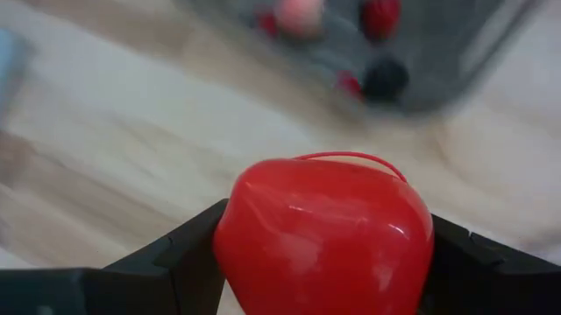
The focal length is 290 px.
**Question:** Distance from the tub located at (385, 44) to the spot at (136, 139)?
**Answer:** Around 18.1 cm.

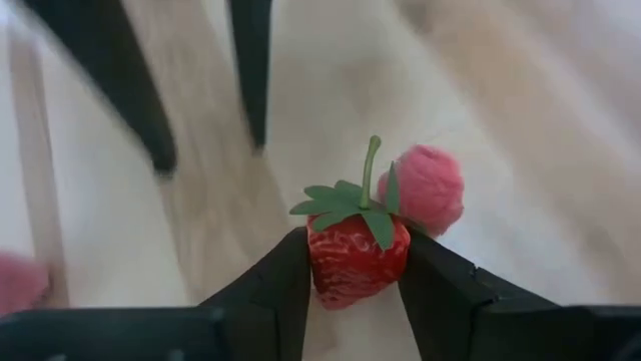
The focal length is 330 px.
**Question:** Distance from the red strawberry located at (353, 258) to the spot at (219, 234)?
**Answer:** Around 6.4 cm.

